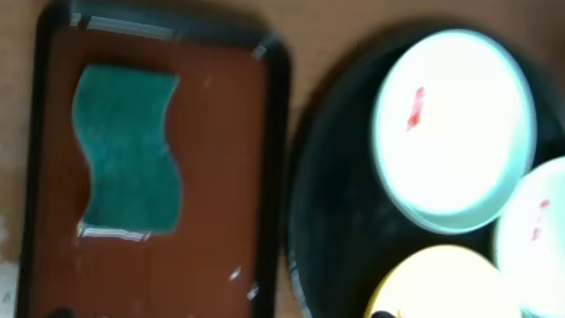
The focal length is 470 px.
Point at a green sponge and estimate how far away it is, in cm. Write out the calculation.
Pixel: (123, 96)
Edge pixels: (123, 68), (130, 231)
Apparent span = sqrt((130 - 123)^2 + (231 - 68)^2) = 163 px
Real span: about 11.5 cm
Distance = focal length * real span / apparent span = 470 * 11.5 / 163 = 33.2 cm
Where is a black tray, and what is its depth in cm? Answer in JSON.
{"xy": [351, 239], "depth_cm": 42.7}
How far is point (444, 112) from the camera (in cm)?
45.2
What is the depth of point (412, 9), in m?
0.45
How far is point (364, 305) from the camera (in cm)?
43.3
